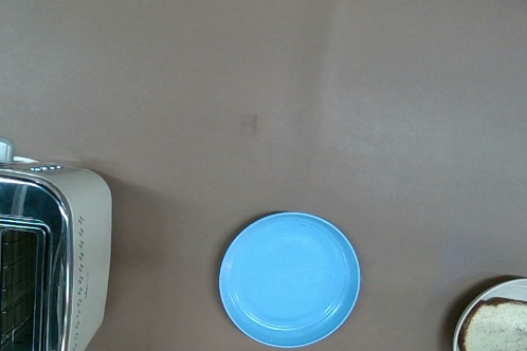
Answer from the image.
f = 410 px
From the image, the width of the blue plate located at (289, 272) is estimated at 199 mm.
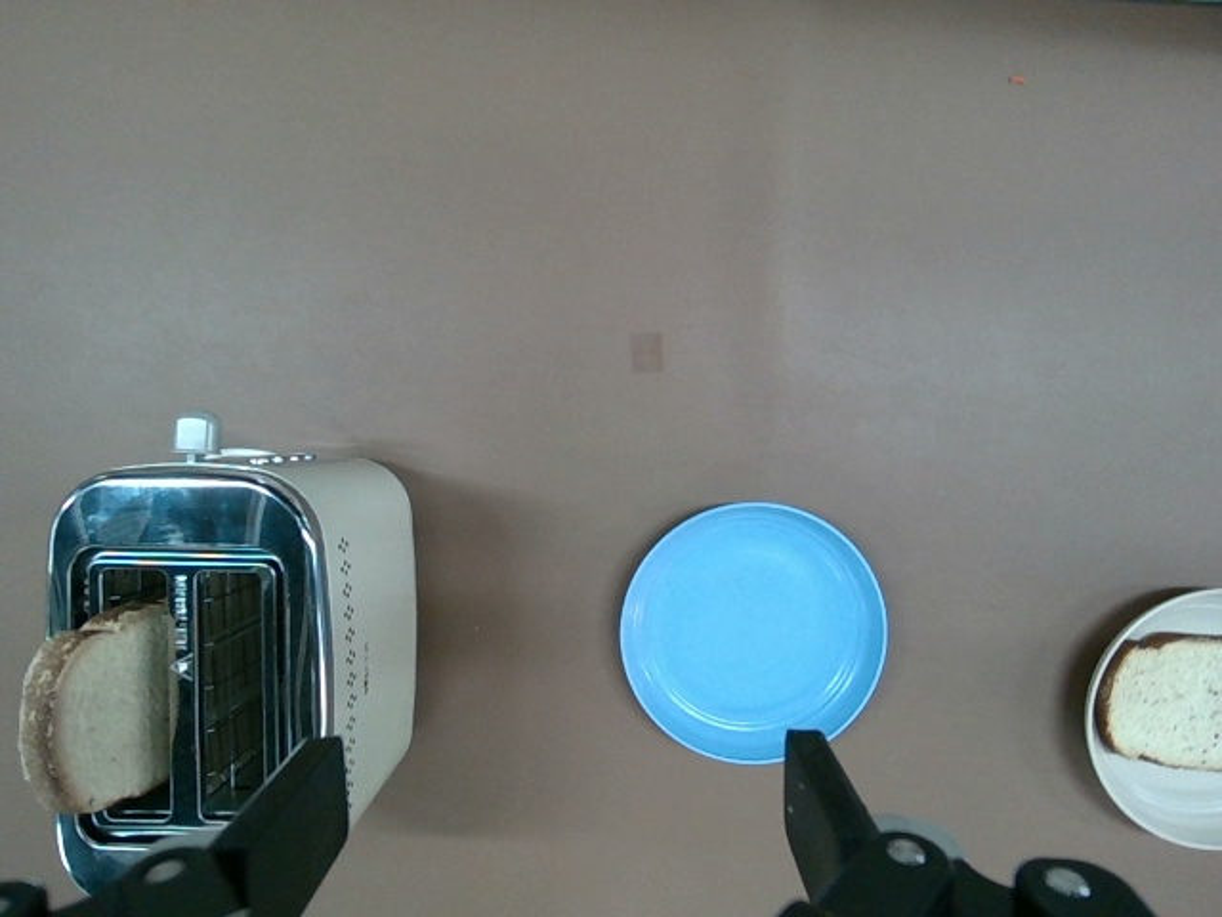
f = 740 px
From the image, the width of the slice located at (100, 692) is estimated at 76 mm.
